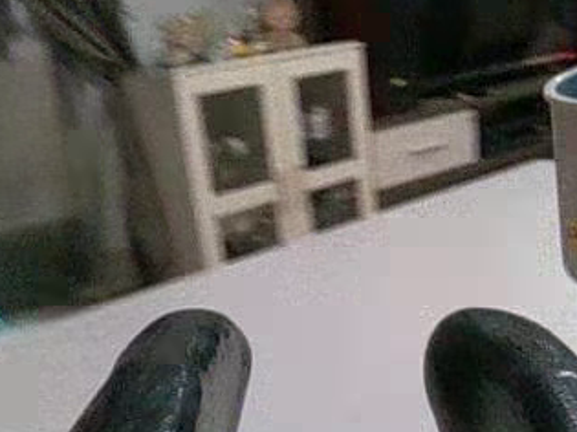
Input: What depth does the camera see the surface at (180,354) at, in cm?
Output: 8.3
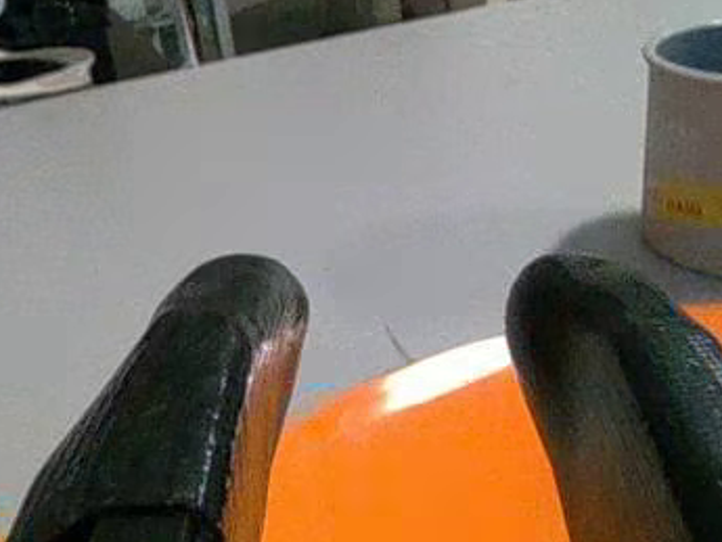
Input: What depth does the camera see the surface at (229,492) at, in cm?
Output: 6.4
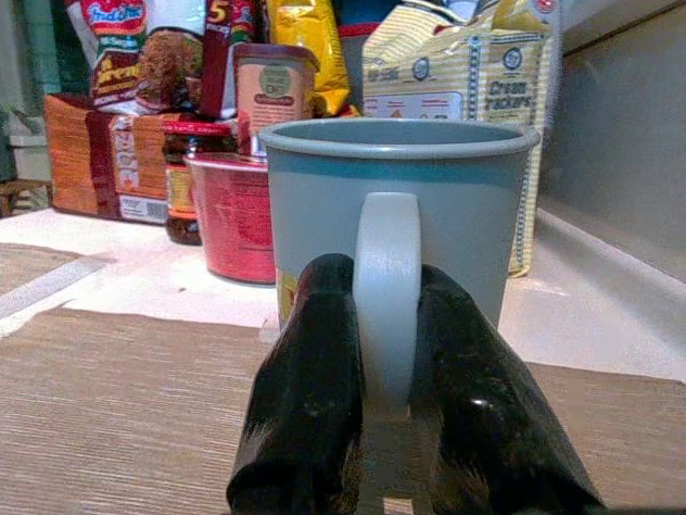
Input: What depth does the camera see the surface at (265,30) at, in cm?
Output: 41.1
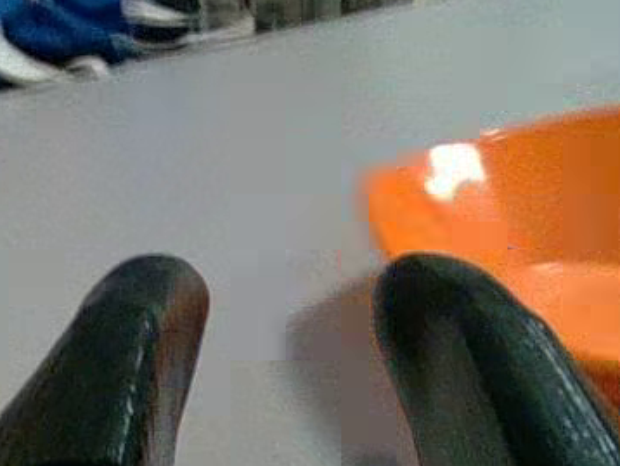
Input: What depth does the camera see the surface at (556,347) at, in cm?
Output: 7.6
